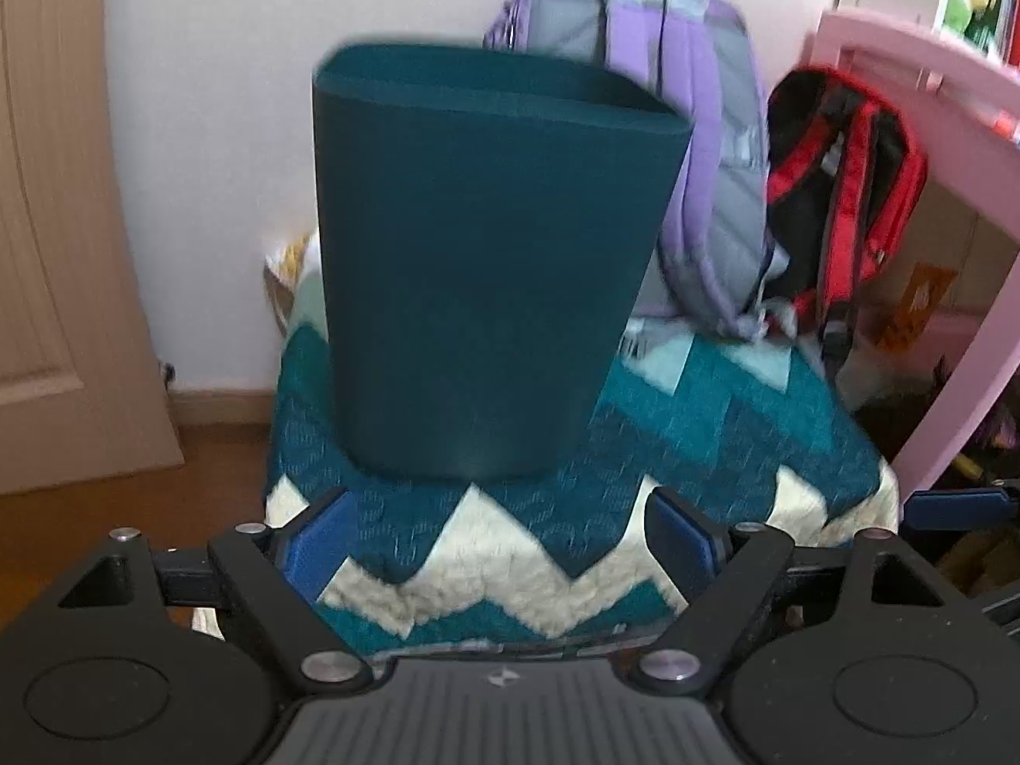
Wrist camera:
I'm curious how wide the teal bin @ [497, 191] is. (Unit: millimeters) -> about 186 millimeters
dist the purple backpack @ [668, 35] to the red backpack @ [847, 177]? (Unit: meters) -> about 0.266 meters
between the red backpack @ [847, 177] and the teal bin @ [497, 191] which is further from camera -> the red backpack
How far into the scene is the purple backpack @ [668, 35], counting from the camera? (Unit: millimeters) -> about 533 millimeters
